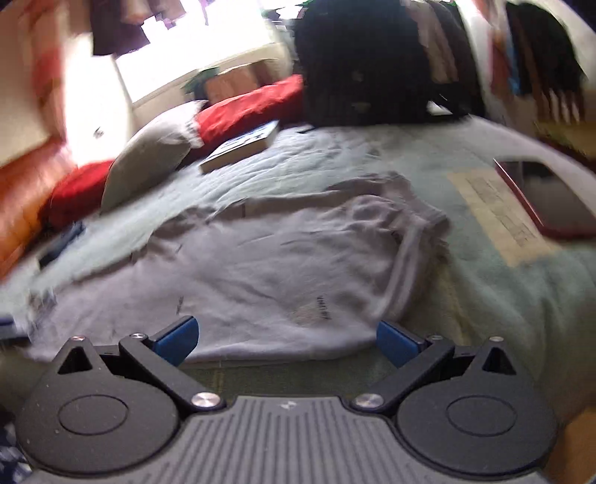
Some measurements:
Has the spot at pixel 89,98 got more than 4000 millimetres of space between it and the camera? No.
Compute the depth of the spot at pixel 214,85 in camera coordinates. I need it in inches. 64.6 inches.
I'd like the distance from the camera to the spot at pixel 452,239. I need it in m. 0.193 metres.
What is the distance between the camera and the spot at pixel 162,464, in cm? 3.4 centimetres.
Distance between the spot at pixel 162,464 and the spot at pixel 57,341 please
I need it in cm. 32.9 centimetres.
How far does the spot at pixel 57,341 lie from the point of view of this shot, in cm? 23.3 centimetres.
